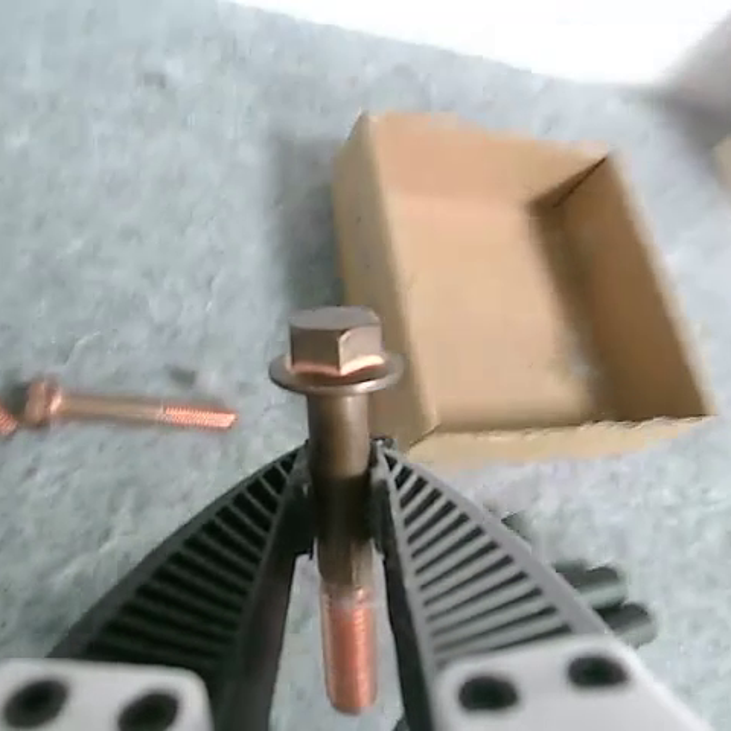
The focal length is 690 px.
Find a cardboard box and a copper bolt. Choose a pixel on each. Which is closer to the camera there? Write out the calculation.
Cardboard box: pixel (498, 252), depth ≈ 37.8 cm
Copper bolt: pixel (51, 402), depth ≈ 24.1 cm
Depths: 24.1 < 37.8
Closer to the camera: copper bolt
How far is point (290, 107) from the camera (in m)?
0.366
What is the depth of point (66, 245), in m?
0.283
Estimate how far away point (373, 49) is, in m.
0.413
